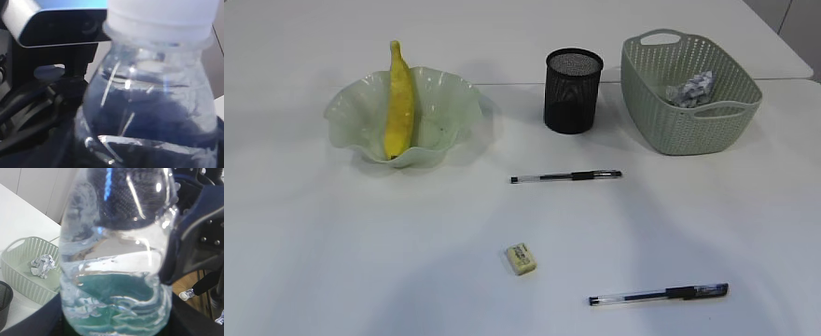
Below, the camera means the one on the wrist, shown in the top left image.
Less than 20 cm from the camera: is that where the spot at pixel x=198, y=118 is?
Yes

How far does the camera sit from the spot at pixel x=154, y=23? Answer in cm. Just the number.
8.3

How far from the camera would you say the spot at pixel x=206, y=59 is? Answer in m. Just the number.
1.441

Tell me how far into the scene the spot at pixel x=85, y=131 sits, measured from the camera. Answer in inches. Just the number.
3.8

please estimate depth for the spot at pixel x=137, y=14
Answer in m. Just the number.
0.084

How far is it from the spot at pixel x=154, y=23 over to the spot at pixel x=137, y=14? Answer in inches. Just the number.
0.2

